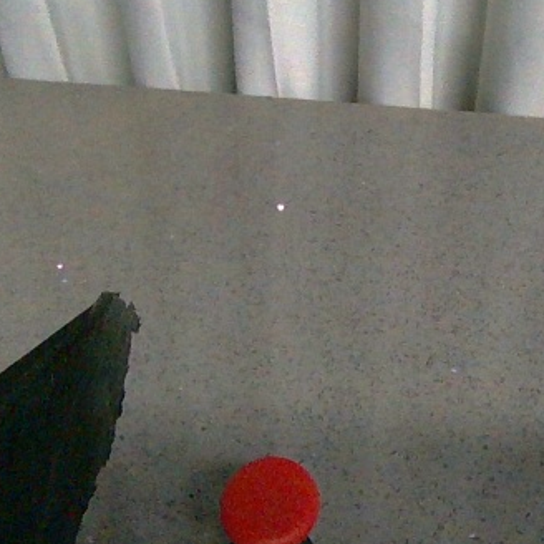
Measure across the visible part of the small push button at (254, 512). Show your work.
Actual span ≈ 3.7 cm
Opposite edges: (219, 512), (319, 512)
Span in the image = 319 - 219 = 100 px
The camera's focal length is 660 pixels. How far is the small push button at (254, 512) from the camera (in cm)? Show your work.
Distance from the camera = focal length · actual span / span in the image = 660 · 3.7 / 100 = 24.4 cm
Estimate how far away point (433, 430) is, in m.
0.36
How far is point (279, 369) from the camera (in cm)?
40.3
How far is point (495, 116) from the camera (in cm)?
70.5
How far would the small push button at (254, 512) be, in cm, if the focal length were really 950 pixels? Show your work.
Distance from the camera = focal length · actual span / span in the image = 950 · 3.7 / 100 = 35.1 cm
